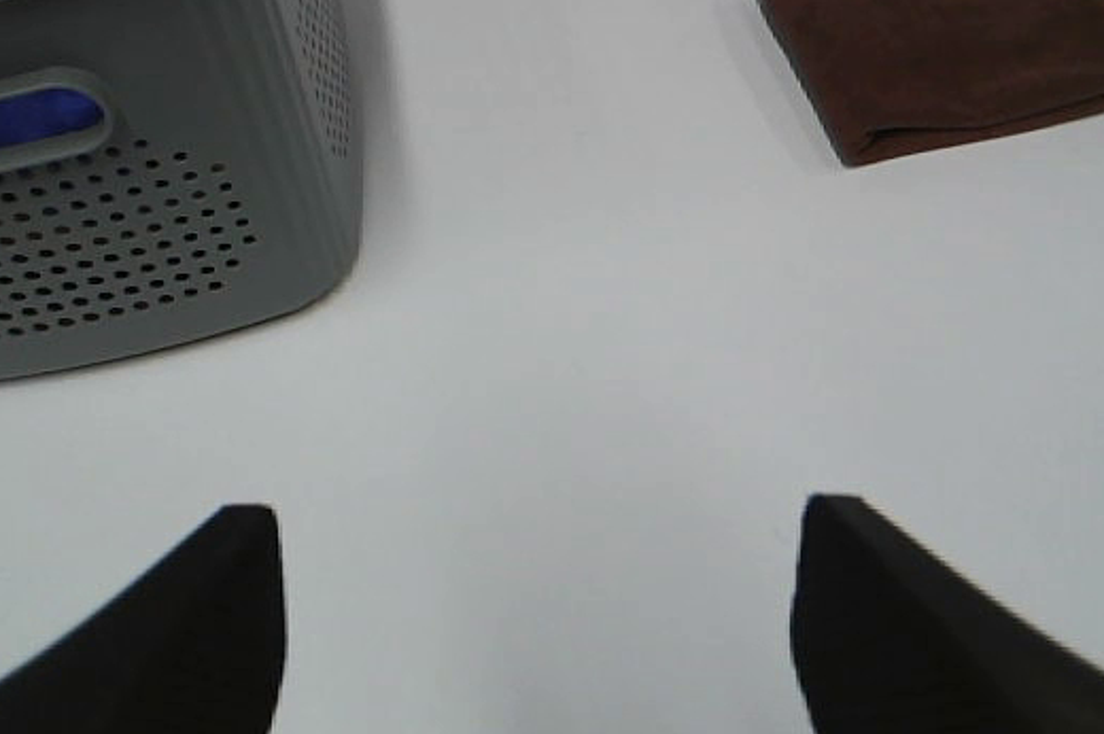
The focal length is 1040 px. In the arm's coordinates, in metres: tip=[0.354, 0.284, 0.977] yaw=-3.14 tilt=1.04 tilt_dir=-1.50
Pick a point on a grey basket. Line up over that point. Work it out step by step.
Grey basket: at (179, 242)
Going straight down, the gripper lands: below the image
Offset right in the image ≈ -0.157 m
Offset up in the image ≈ 0.226 m
Image right, in the arm's axes = (cos(yaw), sin(yaw)) = (cos(-3.14), sin(-3.14)) = (-1.000, -0.002)
Image up, in the arm's axes = (-sin(yaw), cos(yaw)) = (0.002, -1.000)
Move = offset right × image right + offset up × image up = -0.157 × (-1.000, -0.002) + 0.226 × (0.002, -1.000) = (0.157, -0.226) m
Goal = tip + move = (0.354, 0.284) + (0.157, -0.226) = (0.511, 0.058) m
Distance to move = √(0.157² + (-0.226)²) = 0.275 m
Lined up already (within 0.02 m)? 0.275 ≥ 0.02, so no
